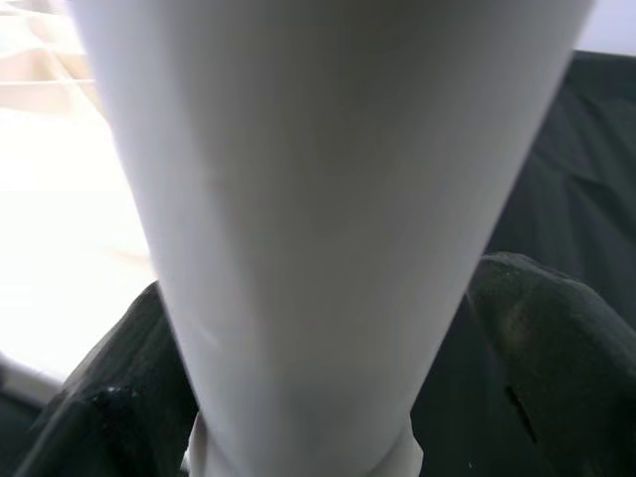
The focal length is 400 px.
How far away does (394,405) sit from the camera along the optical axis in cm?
6.8

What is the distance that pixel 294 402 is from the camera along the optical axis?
0.189ft

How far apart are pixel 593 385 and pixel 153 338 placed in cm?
6.7

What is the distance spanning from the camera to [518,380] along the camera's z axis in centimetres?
7.3

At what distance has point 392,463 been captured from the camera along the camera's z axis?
7.2 cm

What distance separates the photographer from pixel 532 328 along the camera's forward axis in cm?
7.1

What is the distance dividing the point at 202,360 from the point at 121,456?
0.054ft

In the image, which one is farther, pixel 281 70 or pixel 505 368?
pixel 505 368

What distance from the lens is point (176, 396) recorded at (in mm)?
62

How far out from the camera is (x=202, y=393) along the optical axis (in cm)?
6.5

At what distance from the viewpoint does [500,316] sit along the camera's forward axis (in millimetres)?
78

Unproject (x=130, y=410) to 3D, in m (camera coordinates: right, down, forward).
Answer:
(-0.026, 0.025, 0.056)

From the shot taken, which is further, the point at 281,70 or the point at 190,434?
the point at 190,434

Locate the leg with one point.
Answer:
(318, 200)

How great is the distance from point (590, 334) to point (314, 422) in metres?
0.044

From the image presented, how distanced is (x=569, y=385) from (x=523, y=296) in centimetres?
1.7

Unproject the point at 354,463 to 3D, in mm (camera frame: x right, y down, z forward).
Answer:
(6, 38, 65)
